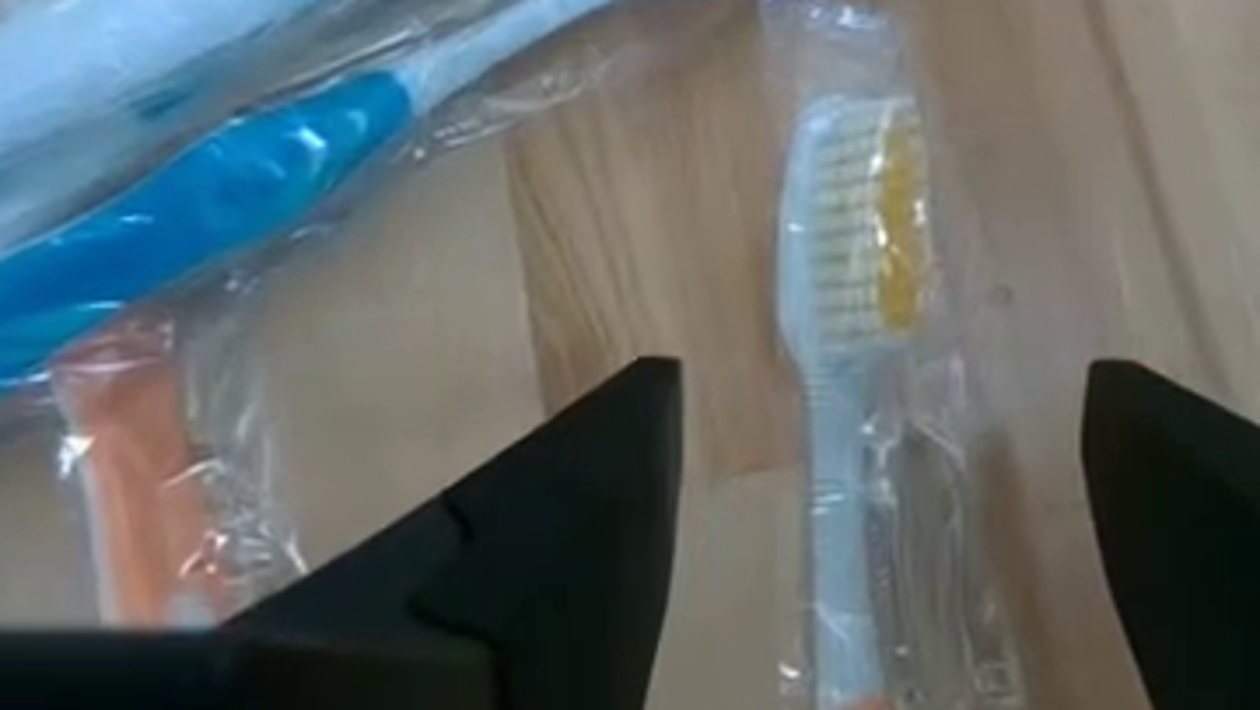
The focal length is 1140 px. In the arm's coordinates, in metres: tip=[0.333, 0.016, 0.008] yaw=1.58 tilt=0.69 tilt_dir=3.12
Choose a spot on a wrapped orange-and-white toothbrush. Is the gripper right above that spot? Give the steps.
Wrapped orange-and-white toothbrush: at (855, 382)
Spot straight below the gripper: (863, 434)
Error right in the picture ~ -0.001 m
Error up in the picture ~ 0.006 m
Picture right, in the arm's axes = (cos(yaw), sin(yaw)) = (cos(1.58), sin(1.58)) = (-0.009, 1.000)
Picture up, in the arm's axes = (-sin(yaw), cos(yaw)) = (-1.000, -0.009)
Move = error right * picture right + error up * picture up = -0.001 * (-0.009, 1.000) + 0.006 * (-1.000, -0.009) = (-0.006, -0.001) m
Goal = tip + move = (0.333, 0.016) + (-0.006, -0.001) = (0.327, 0.015) m
Length of the move = sqrt((-0.006)**2 + (-0.001)**2) = 0.006 m
Lined up (within 0.02 m)? 0.006 < 0.02, so yes
